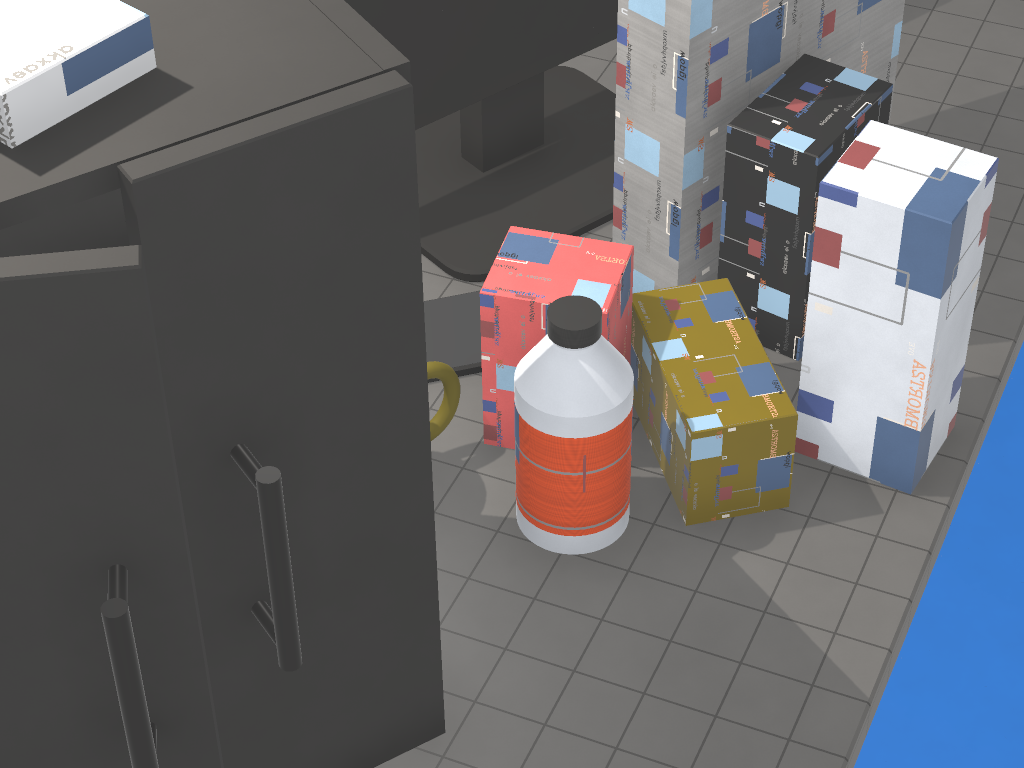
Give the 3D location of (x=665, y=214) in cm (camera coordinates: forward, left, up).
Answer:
(135.4, -9.6, 10.6)

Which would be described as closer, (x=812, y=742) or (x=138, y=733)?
(x=138, y=733)

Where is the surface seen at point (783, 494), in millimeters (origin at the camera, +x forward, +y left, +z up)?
(1262, -159, -65)

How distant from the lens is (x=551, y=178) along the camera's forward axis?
150.4 centimetres

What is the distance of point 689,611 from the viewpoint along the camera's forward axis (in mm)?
1210

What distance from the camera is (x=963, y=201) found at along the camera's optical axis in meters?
1.159

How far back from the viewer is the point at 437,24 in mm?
1391

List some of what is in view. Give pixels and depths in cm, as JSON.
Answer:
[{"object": "bottle", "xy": [573, 433], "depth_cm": 118.2}]

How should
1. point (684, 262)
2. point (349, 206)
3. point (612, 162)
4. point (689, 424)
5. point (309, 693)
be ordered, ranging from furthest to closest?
point (612, 162), point (684, 262), point (689, 424), point (309, 693), point (349, 206)

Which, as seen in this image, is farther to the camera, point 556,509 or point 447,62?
point 447,62

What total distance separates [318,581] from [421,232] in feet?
1.588

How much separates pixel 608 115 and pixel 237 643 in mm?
664

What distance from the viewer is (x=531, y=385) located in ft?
3.881

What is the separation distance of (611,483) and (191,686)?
0.349 meters

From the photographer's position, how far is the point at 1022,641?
216.1cm

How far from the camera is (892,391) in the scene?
123.7 centimetres

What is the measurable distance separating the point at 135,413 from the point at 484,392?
0.472 metres

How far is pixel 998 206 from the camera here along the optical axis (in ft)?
4.889
